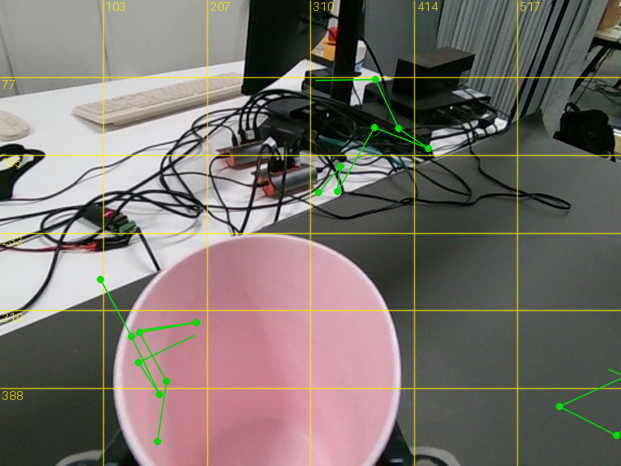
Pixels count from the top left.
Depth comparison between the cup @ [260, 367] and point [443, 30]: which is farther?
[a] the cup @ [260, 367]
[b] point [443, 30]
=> b
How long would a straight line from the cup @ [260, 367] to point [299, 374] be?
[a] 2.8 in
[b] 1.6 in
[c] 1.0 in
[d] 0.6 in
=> d
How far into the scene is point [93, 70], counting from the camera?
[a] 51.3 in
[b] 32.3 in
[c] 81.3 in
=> c
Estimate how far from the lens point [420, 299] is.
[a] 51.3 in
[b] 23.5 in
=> b
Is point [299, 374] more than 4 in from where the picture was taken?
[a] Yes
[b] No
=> a
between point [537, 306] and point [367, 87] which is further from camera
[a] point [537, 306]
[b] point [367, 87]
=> b
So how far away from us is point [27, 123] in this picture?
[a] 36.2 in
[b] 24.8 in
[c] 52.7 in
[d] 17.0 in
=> a
